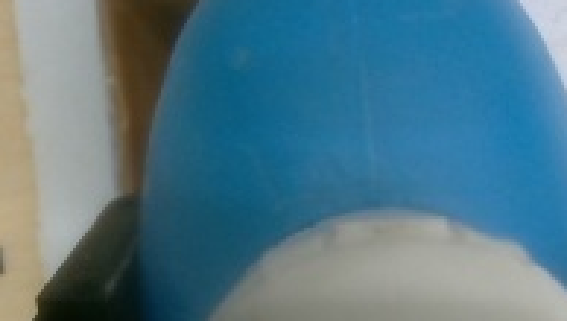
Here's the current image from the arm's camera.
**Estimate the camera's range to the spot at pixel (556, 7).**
15.7 in

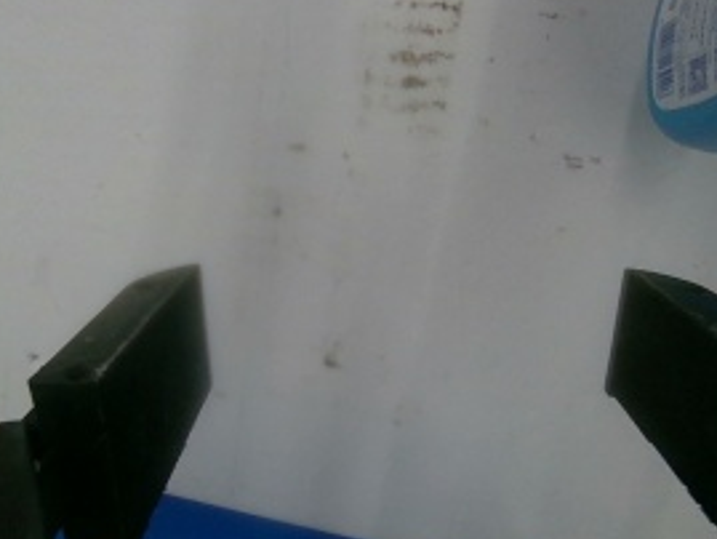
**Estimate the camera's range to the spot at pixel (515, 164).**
10.3 in

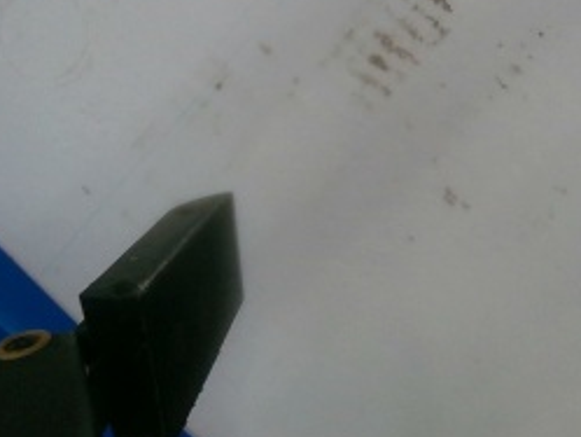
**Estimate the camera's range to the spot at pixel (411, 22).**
10.1 in

